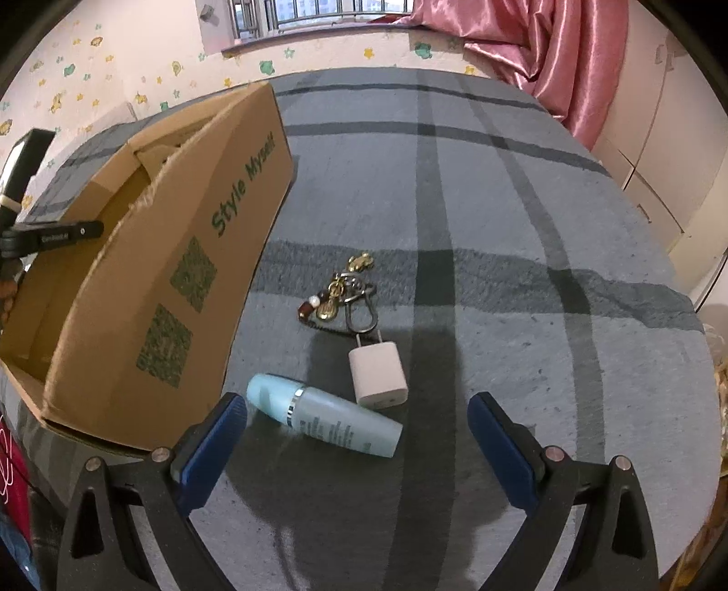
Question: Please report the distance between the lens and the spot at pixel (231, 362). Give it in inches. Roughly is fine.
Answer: 7 inches

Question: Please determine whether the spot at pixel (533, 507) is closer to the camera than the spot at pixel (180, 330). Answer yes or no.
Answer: Yes

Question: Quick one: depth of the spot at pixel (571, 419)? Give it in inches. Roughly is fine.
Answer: 5 inches

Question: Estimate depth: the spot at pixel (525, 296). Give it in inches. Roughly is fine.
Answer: 7 inches

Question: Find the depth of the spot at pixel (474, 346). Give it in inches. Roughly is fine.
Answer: 6 inches

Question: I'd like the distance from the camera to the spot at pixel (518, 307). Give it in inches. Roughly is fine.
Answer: 7 inches

